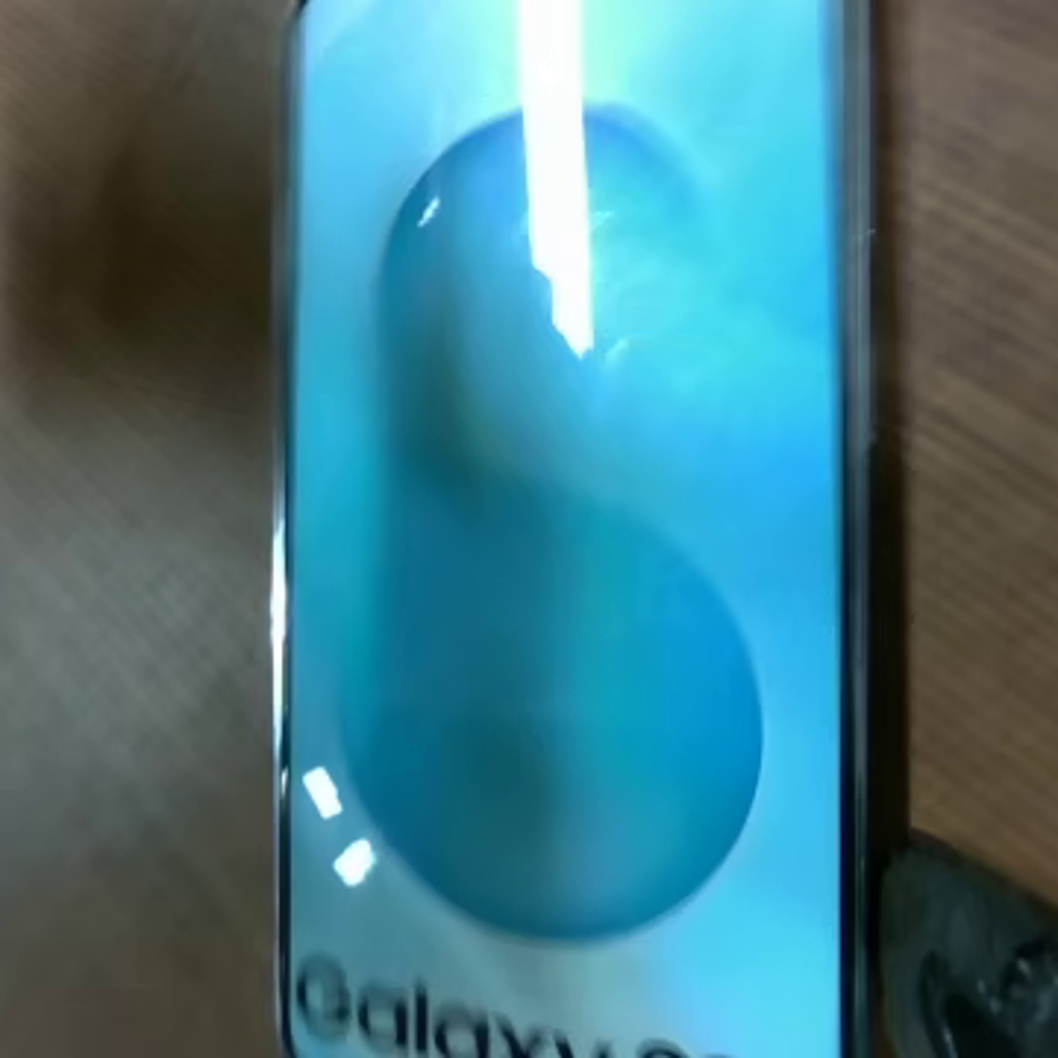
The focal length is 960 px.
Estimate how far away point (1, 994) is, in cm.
15.4
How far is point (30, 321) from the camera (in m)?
0.155
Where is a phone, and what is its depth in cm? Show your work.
Pixel: (568, 586)
Edges: (277, 529), (865, 529)
Apparent size = 865 − 277 = 588 px
Real size ≈ 6.8 cm
Depth = focal length × real size ÷ apparent size = 960 × 6.8 ÷ 588 = 11.1 cm
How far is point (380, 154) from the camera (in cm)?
11.5
